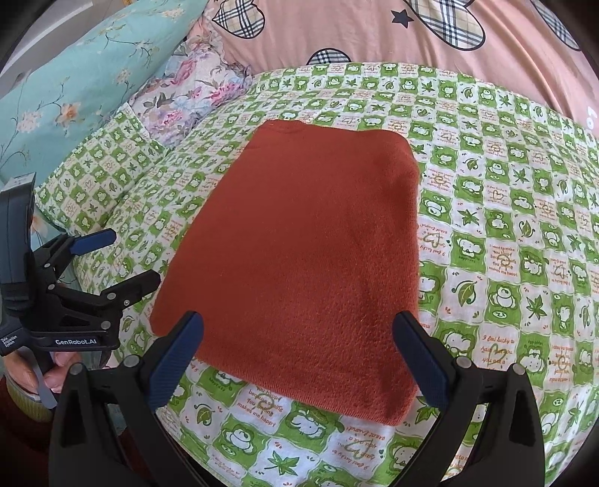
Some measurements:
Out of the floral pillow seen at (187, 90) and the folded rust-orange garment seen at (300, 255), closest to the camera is the folded rust-orange garment.
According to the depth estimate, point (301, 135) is 29.5 cm from the camera.
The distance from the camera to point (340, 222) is 18.8 cm.
